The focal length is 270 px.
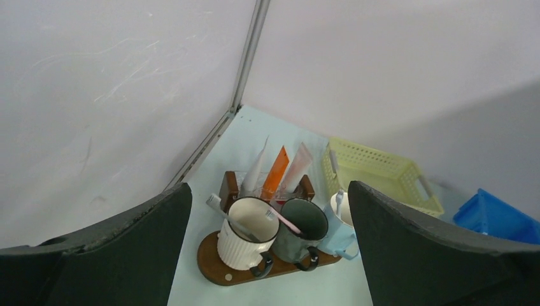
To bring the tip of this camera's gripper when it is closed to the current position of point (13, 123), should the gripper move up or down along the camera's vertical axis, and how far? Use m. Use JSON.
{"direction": "up", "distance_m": 0.043}

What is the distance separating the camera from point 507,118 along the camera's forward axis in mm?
788

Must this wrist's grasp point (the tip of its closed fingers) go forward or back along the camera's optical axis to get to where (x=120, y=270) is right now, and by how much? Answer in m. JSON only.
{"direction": "back", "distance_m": 0.069}

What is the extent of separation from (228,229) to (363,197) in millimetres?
329

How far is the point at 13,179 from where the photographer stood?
0.240 m

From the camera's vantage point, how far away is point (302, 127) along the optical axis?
3.125 ft

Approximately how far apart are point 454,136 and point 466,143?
1.82 inches

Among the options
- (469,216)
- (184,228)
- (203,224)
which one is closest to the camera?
(184,228)

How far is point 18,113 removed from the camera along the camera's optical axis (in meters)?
0.220

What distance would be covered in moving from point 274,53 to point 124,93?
574 mm

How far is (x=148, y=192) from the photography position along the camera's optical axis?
54.4 cm

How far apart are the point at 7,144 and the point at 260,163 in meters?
0.375

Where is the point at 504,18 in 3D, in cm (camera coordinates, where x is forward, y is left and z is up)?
(66.3, -56.6, 32.8)

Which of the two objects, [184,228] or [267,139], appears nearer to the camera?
[184,228]

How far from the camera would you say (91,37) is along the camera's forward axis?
0.260 metres

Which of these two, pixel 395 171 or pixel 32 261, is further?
pixel 395 171

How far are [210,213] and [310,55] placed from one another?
54.0cm

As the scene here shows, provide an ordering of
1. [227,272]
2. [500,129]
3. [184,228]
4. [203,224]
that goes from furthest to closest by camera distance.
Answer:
[500,129] → [203,224] → [227,272] → [184,228]

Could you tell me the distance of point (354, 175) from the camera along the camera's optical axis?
826 mm

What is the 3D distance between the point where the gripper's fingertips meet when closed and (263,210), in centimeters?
33.4

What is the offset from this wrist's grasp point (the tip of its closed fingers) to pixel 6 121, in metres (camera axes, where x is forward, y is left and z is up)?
(0.064, 0.208, 0.044)

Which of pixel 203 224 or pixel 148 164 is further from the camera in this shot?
pixel 203 224

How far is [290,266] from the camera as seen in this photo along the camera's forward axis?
19.77 inches

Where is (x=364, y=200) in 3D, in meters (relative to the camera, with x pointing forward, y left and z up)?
(0.124, -0.042, -0.021)

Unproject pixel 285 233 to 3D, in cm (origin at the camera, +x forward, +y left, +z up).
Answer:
(46.4, -2.3, -13.6)

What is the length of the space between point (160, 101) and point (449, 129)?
83.0cm

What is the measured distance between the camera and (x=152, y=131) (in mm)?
462
